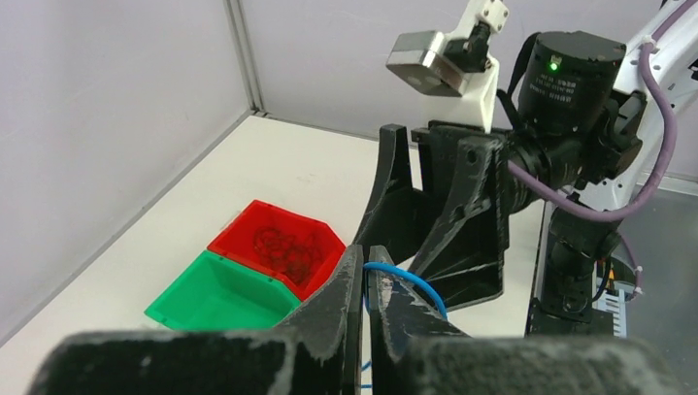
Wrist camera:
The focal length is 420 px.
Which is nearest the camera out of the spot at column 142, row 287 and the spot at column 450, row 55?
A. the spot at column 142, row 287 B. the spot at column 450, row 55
B. the spot at column 450, row 55
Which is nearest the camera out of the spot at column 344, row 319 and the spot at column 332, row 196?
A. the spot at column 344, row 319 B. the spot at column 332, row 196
A. the spot at column 344, row 319
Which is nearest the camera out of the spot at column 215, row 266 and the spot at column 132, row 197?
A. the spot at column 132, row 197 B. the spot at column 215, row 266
B. the spot at column 215, row 266
